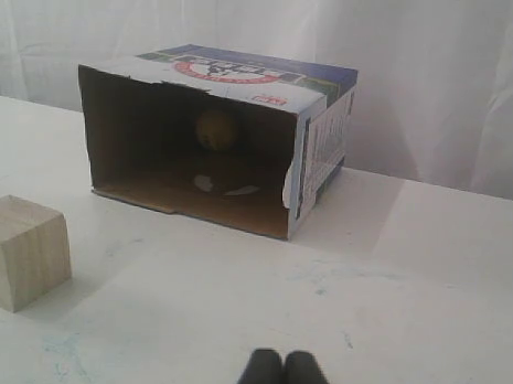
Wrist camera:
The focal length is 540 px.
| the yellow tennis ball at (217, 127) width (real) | 5.5 cm |
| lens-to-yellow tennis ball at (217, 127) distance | 72.7 cm |
